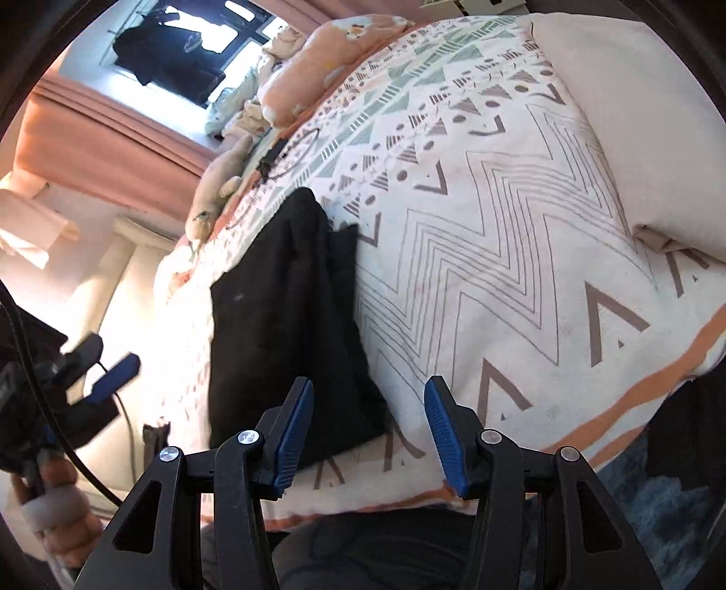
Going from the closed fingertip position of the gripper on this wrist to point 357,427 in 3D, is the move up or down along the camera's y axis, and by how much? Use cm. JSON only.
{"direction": "down", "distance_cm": 4.3}

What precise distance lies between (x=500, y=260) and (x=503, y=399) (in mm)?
90

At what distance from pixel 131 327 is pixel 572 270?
1.626 m

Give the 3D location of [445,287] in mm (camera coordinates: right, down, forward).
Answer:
(57, -16, 196)

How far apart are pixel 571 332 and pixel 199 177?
6.126ft

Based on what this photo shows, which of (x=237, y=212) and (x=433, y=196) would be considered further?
(x=237, y=212)

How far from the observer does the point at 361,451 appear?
0.622 ft

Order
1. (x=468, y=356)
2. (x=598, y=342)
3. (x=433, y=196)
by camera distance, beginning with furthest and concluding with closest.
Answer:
(x=433, y=196) → (x=468, y=356) → (x=598, y=342)

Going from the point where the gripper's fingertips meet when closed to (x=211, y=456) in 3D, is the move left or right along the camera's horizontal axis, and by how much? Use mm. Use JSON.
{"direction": "left", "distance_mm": 49}

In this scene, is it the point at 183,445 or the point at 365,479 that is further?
the point at 183,445

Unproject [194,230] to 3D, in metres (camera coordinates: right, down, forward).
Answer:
(-0.834, -0.388, 1.128)

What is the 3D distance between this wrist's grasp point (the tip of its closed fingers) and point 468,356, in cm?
7.5

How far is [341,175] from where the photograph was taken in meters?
0.381

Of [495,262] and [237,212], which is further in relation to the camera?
[237,212]

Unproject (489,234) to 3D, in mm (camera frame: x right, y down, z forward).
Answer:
(87, -53, 179)

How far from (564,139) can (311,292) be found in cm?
24.6

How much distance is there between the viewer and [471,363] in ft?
0.540

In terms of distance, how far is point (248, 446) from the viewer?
0.069 metres

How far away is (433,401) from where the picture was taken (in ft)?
0.327

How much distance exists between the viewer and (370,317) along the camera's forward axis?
0.775ft

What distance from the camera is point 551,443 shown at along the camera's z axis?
0.110m

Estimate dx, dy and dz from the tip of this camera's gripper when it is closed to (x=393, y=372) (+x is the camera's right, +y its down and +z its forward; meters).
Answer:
(0.019, 0.009, 0.071)

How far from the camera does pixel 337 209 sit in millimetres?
346

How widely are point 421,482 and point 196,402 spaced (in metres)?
0.547

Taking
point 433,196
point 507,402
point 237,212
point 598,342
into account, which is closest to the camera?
point 598,342

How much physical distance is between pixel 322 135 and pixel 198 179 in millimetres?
1316

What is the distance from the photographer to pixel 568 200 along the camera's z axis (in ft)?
0.419
